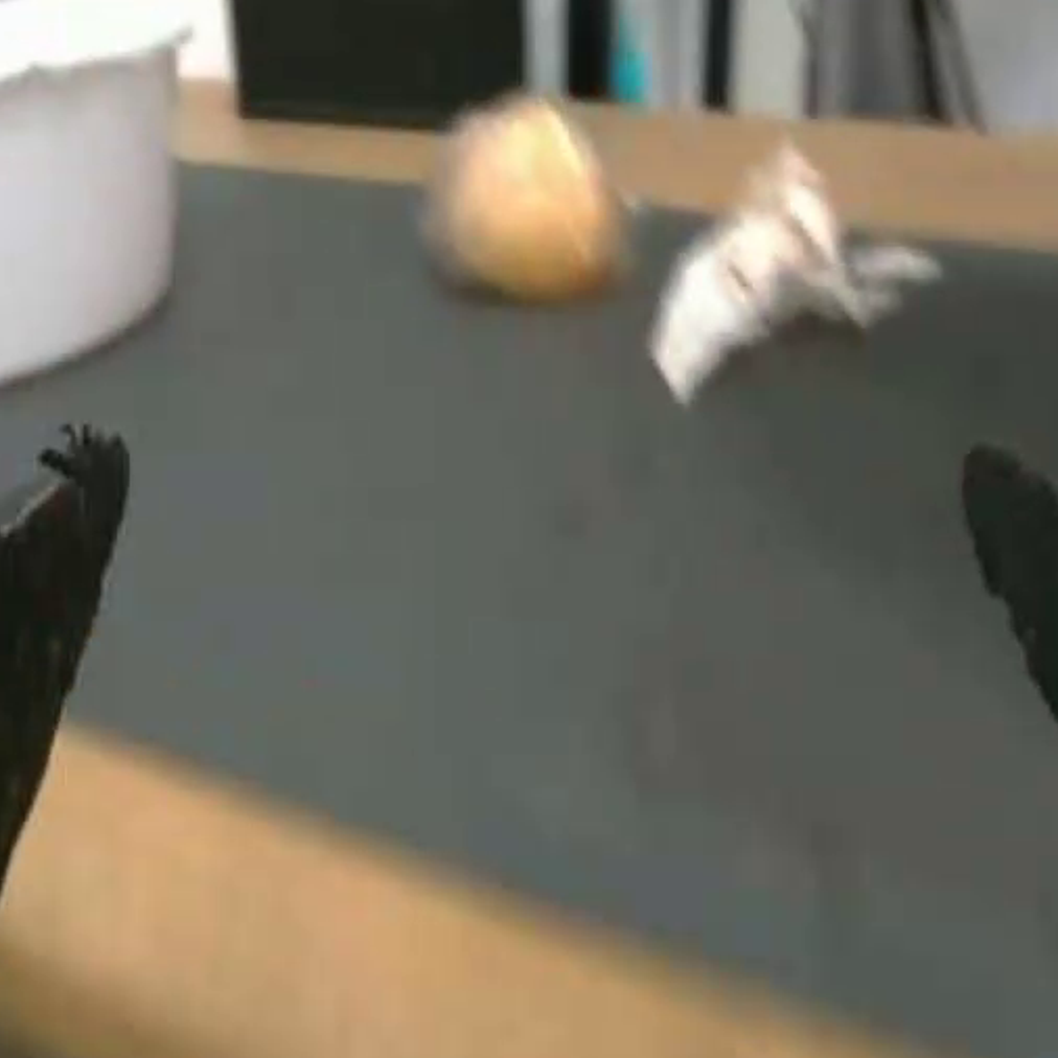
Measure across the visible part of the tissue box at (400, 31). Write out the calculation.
Physical size ≈ 22.8 cm
Edge pixels: (233, 34), (524, 30)
Apparent size = √((524 − 233)² + (34 − 30)²) = 291 px
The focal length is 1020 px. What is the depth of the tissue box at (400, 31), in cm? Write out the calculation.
Depth = focal length × physical size ÷ apparent size = 1020 × 22.8 ÷ 291 = 79.9 cm
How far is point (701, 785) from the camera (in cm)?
22.2
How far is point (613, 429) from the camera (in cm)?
35.0
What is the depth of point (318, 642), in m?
0.268
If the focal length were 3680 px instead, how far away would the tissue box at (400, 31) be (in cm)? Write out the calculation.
Depth = focal length × physical size ÷ apparent size = 3680 × 22.8 ÷ 291 = 288.3 cm
